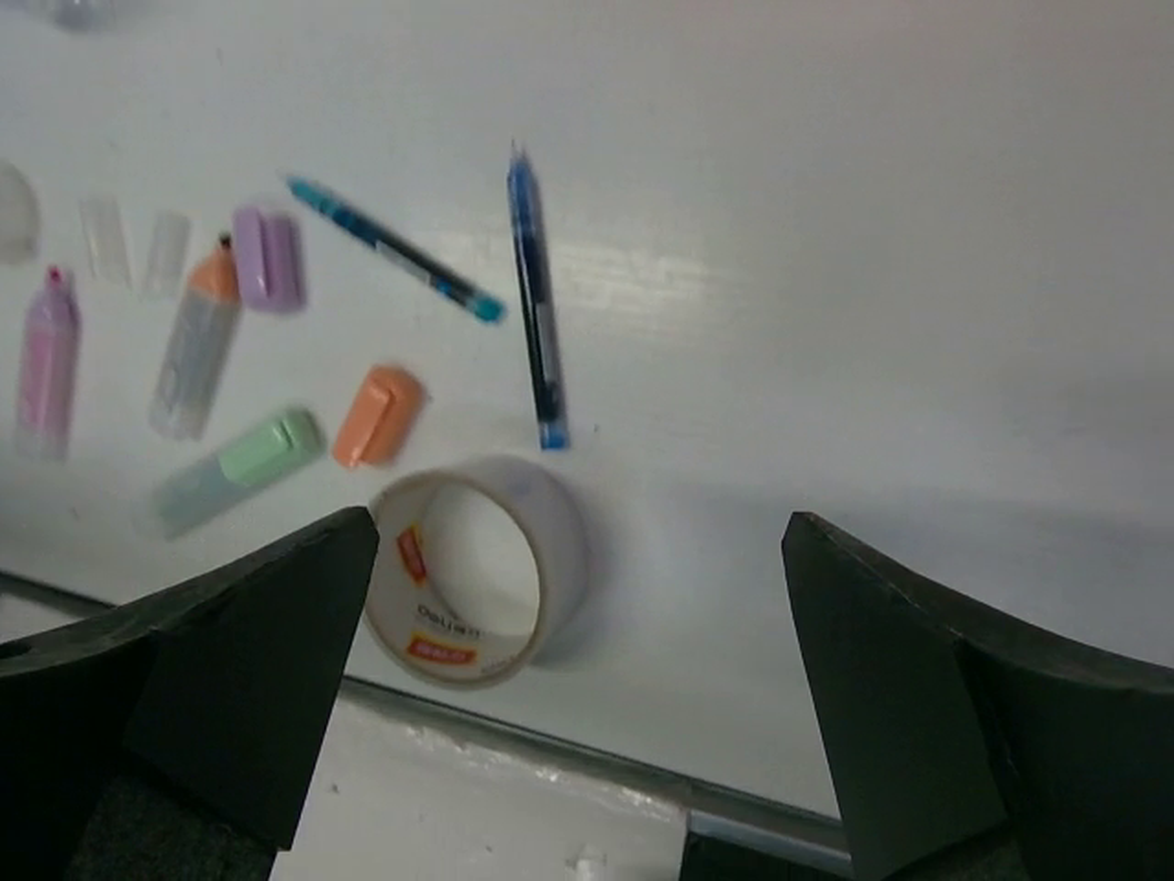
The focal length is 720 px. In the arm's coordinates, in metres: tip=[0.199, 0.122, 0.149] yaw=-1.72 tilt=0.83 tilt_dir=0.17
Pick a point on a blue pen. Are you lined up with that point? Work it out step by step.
Blue pen: pixel (534, 303)
Where the gripper would land if it went straight down: (707, 453)
Gap right in the image ≈ -0.067 m
Gap up in the image ≈ 0.059 m
Image right, in the arm's axes = (cos(yaw), sin(yaw)) = (cos(-1.72), sin(-1.72)) = (-0.149, -0.989)
Image up, in the arm's axes = (-sin(yaw), cos(yaw)) = (0.989, -0.149)
Move = gap right × image right + gap up × image up = -0.067 × (-0.149, -0.989) + 0.059 × (0.989, -0.149) = (0.068, 0.057) m
Target = tip + move = (0.199, 0.122) + (0.068, 0.057) = (0.267, 0.179) m
Length of the move = √(0.068² + 0.057²) = 0.089 m
Lined up (within 0.02 m)? 0.089 ≥ 0.02, so no
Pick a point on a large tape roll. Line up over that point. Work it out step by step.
Large tape roll: pixel (560, 553)
Where the gripper would land if it went straight down: (707, 453)
Gap right in the image ≈ -0.050 m
Gap up in the image ≈ -0.037 m
Image right, in the arm's axes = (cos(yaw), sin(yaw)) = (cos(-1.72), sin(-1.72)) = (-0.149, -0.989)
Image up, in the arm's axes = (-sin(yaw), cos(yaw)) = (0.989, -0.149)
Move = gap right × image right + gap up × image up = -0.050 × (-0.149, -0.989) + (-0.037) × (0.989, -0.149) = (-0.029, 0.055) m
Target = tip + move = (0.199, 0.122) + (-0.029, 0.055) = (0.170, 0.177) m
Length of the move = √((-0.029)² + 0.055²) = 0.062 m
Lined up before moving (within 0.02 m)? 0.062 ≥ 0.02, so no
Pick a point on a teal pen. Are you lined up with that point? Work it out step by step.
Teal pen: pixel (391, 248)
Where the gripper would land if it went straight down: (707, 453)
Gap right in the image ≈ -0.133 m
Gap up in the image ≈ 0.083 m
Image right, in the arm's axes = (cos(yaw), sin(yaw)) = (cos(-1.72), sin(-1.72)) = (-0.149, -0.989)
Image up, in the arm's axes = (-sin(yaw), cos(yaw)) = (0.989, -0.149)
Move = gap right × image right + gap up × image up = -0.133 × (-0.149, -0.989) + 0.083 × (0.989, -0.149) = (0.102, 0.119) m
Target = tip + move = (0.199, 0.122) + (0.102, 0.119) = (0.301, 0.241) m
Length of the move = √(0.102² + 0.119²) = 0.157 m
Lined up (within 0.02 m)? 0.157 ≥ 0.02, so no
